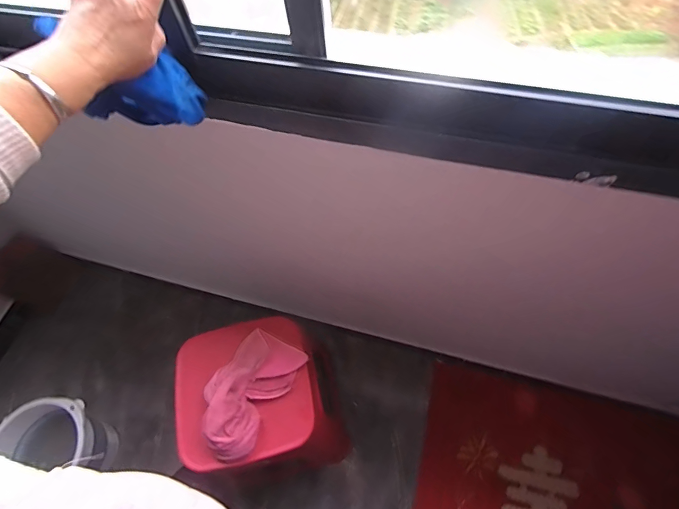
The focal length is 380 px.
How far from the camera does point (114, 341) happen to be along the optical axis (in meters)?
1.40

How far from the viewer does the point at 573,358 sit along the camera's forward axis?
1.38 meters

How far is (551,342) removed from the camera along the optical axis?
146.4 centimetres

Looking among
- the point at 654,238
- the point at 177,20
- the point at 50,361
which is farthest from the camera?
the point at 50,361

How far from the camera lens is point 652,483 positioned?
112.2 centimetres

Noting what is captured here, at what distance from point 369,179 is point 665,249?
105.6 cm

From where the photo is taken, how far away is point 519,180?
1.50 metres

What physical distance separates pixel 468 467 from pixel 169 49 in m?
1.30

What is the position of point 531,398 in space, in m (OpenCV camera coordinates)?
(0.631, 0.473, 1.247)

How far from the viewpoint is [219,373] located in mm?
804

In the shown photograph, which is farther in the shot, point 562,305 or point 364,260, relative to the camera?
point 364,260

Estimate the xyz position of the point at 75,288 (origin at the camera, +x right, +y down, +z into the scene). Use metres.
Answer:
(-1.071, 0.140, 1.546)

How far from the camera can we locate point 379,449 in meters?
1.21

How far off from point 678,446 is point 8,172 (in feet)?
5.36

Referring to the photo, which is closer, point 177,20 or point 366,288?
point 177,20

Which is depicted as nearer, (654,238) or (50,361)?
(654,238)

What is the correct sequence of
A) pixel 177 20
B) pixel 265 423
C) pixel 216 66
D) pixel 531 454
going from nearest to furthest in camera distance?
1. pixel 177 20
2. pixel 216 66
3. pixel 265 423
4. pixel 531 454

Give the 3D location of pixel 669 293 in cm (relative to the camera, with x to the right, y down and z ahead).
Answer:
(108.9, 12.8, 125.5)

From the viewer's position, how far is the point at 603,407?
1.29 m

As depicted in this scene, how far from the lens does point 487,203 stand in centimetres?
153.4

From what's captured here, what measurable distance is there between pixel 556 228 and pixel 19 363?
213.9 cm

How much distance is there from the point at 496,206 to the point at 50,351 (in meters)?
1.87

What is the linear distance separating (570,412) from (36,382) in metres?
1.96
